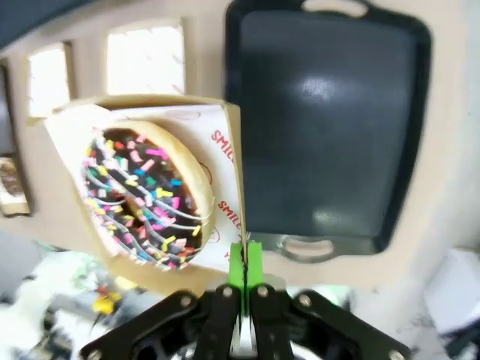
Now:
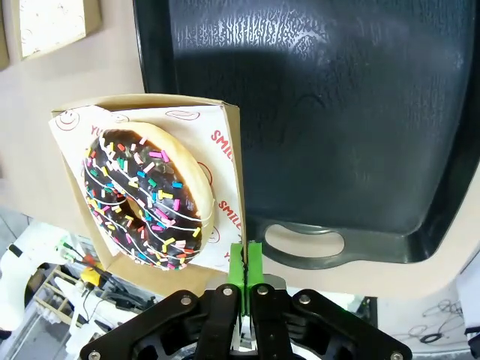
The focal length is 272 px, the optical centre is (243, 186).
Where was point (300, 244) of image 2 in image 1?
[307, 248]
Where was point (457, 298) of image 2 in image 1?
[426, 311]
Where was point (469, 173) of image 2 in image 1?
[403, 196]
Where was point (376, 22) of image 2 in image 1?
[351, 122]
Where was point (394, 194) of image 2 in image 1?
[361, 212]
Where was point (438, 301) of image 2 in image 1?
[410, 315]
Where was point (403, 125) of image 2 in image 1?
[364, 174]
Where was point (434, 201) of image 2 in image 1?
[385, 214]
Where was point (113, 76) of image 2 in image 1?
hidden
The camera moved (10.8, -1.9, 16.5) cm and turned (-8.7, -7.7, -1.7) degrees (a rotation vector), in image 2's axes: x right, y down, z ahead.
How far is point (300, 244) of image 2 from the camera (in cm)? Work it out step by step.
In image 1: (307, 248)
Lens distortion: small
With the camera's turn undone = (307, 248) rotated by (8.7, 7.7, 1.7) degrees = (344, 210)
Disparity in x = 344 - 300 = 44 px
Pixels from centre = 344 - 243 = 101 px
Depth = (focal length * move right - pixels from centre * move ahead) / disparity = (272 * 10.8 - 101 * 16.5) / 44 = (2937.6 - 1666.5) / 44 = 1271.1 / 44 = 28.9 cm
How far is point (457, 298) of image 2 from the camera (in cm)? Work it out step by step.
In image 1: (426, 311)
Lens distortion: too large to triangulate
Depth by eye: about 141.3 cm
